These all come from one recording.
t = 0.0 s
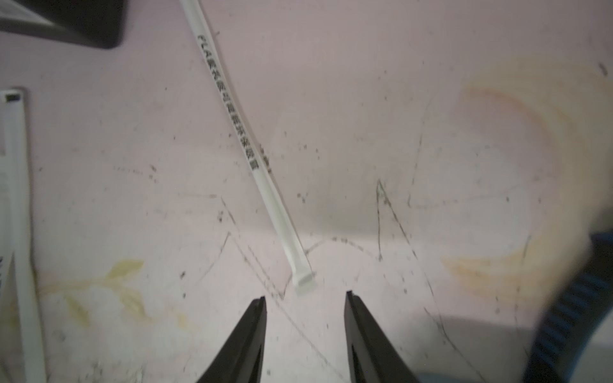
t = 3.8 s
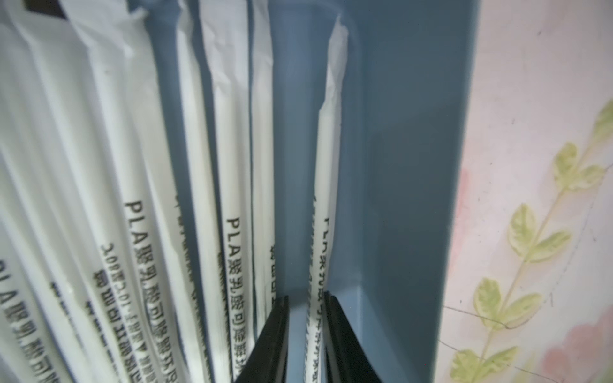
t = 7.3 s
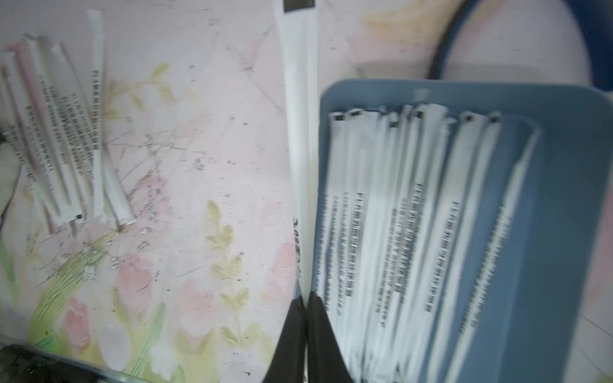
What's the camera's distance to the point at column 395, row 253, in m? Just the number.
0.189
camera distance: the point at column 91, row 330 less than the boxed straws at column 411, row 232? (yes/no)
No
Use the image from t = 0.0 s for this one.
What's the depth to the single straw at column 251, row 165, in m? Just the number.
0.148
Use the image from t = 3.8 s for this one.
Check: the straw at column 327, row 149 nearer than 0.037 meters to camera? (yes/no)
No
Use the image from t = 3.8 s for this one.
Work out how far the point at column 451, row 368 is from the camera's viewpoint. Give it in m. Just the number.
0.143
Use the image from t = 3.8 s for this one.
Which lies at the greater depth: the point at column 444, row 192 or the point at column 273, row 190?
point at column 273, row 190
